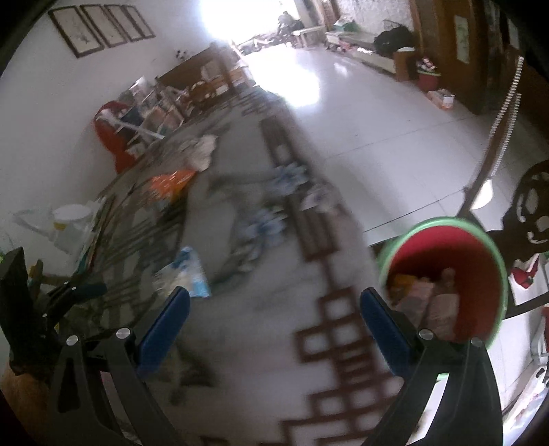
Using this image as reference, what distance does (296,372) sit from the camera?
0.182m

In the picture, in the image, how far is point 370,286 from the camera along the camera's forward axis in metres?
0.204

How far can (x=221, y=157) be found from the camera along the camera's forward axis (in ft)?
1.362

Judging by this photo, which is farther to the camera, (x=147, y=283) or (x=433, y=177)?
(x=433, y=177)

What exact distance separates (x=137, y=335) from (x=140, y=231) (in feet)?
1.413

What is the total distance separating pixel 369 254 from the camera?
0.235m

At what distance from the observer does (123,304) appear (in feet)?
1.069

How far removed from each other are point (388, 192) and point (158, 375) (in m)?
1.242

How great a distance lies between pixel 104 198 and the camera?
1.897ft

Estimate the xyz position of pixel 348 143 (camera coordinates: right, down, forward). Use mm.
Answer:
(525, -620, 1338)

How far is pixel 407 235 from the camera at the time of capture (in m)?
0.280

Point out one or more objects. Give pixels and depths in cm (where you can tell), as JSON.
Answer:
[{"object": "wrapper", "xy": [187, 271], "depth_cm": 25.8}, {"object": "white bucket", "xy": [70, 219]}]

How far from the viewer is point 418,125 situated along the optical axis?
3.925ft

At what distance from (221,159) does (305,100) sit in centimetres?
190.6

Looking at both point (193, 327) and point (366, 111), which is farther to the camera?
point (366, 111)

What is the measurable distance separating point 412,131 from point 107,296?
6.133 feet

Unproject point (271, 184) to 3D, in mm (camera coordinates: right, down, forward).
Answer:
(-4, -72, 321)

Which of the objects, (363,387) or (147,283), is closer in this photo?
(363,387)
